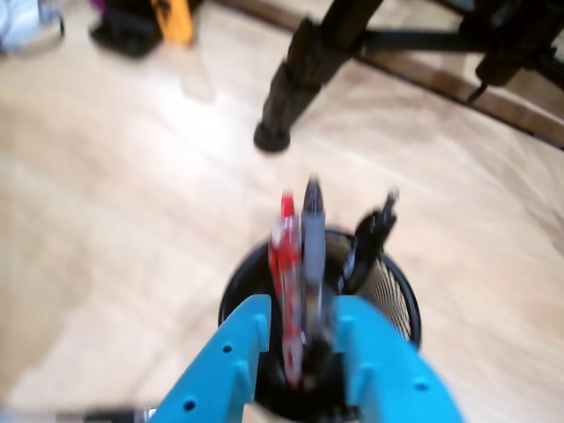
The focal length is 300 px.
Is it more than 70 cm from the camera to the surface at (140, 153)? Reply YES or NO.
NO.

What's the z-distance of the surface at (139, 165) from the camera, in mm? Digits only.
322

